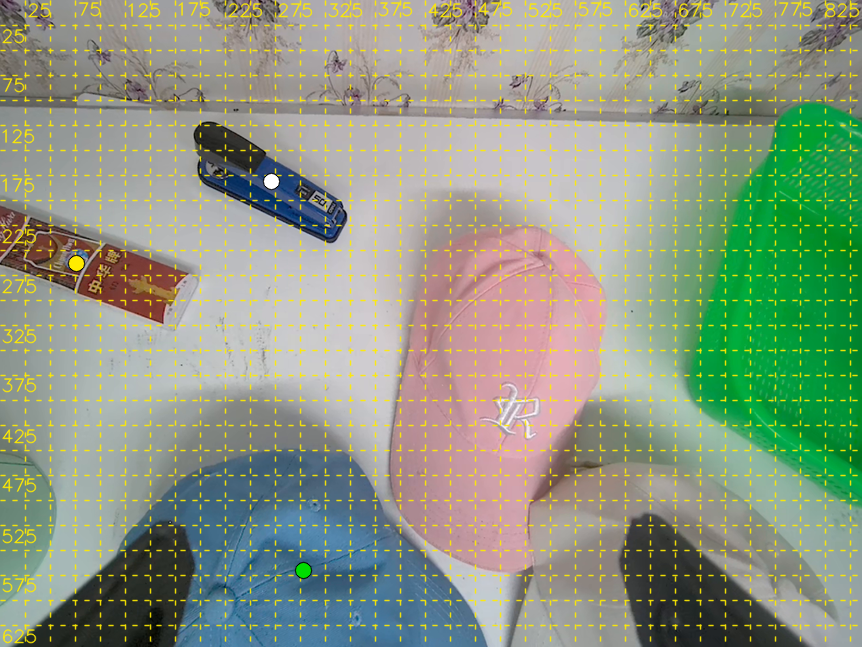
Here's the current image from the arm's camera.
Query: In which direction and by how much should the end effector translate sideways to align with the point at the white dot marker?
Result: Left: 129 millimeters
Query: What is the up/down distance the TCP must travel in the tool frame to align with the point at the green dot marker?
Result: Down: 177 millimeters
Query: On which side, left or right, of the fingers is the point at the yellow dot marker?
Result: Left
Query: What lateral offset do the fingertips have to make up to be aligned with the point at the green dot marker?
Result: Left: 63 millimeters
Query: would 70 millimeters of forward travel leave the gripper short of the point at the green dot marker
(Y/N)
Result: Y
